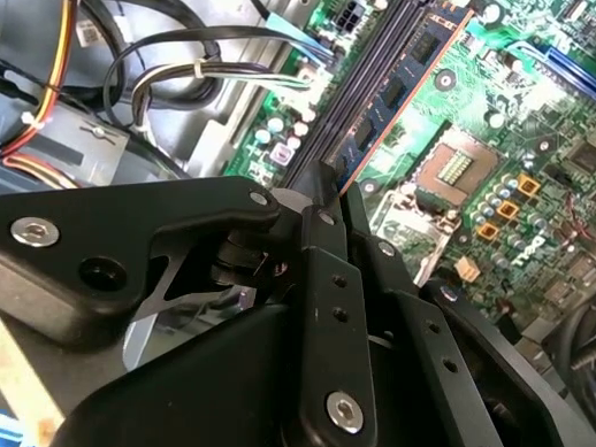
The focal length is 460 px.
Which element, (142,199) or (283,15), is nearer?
(142,199)

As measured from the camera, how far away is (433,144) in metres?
0.263

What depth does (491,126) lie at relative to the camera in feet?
0.844

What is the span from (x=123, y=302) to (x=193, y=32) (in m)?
0.162

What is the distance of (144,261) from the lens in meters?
0.074

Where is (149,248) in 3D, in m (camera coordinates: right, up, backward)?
(-0.025, -0.004, -0.078)

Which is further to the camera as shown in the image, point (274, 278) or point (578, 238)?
point (578, 238)

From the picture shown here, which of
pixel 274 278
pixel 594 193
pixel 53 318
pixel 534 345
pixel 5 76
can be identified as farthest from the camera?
pixel 534 345

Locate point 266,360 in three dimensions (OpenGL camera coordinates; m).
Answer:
(-0.005, -0.022, -0.075)

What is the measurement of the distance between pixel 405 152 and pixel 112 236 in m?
0.216

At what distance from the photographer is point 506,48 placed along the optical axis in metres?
0.221

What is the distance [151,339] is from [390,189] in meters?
0.184

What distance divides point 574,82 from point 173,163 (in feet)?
0.700

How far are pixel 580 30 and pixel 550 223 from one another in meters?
0.121

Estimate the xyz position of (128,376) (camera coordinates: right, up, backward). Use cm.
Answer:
(-2.3, -2.1, -6.4)

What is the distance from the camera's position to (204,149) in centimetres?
26.8

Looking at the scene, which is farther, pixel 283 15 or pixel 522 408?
pixel 283 15

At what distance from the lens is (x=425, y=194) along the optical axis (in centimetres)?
28.0

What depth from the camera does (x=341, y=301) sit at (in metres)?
0.085

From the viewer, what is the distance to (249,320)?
0.082 m

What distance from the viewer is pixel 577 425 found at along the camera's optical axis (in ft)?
0.281

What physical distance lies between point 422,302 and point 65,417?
7.1 cm

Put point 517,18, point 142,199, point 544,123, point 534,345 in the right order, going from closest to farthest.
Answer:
point 142,199 → point 517,18 → point 544,123 → point 534,345
